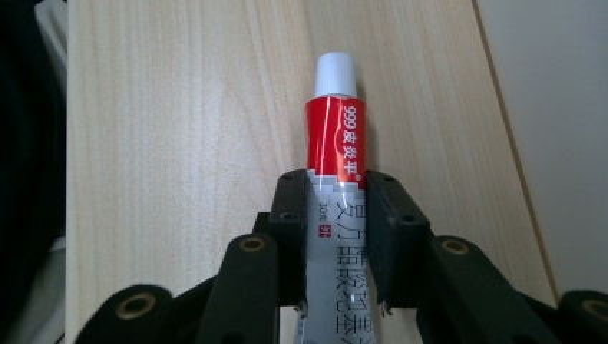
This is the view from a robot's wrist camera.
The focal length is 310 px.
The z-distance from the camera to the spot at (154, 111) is 13 cm.
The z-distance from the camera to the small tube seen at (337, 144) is 9 cm.
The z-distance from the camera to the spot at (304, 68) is 13 cm.
